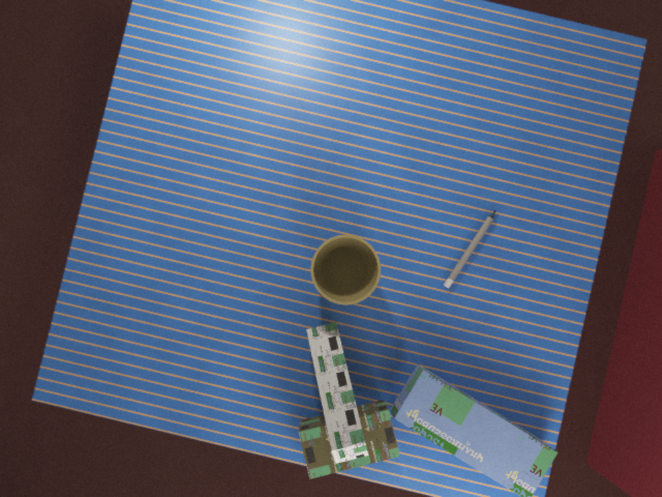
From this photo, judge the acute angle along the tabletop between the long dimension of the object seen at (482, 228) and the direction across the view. 57°
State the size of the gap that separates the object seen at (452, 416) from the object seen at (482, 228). 124mm
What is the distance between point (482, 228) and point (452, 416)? 284mm
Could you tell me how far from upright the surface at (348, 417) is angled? 53°
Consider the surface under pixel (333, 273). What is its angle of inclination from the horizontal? 0°
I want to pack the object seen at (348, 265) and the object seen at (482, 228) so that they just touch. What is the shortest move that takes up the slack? 112mm
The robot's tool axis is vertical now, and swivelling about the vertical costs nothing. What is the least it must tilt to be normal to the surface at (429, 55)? 0°
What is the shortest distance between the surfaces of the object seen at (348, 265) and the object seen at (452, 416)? 133mm
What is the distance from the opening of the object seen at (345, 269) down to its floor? 78mm
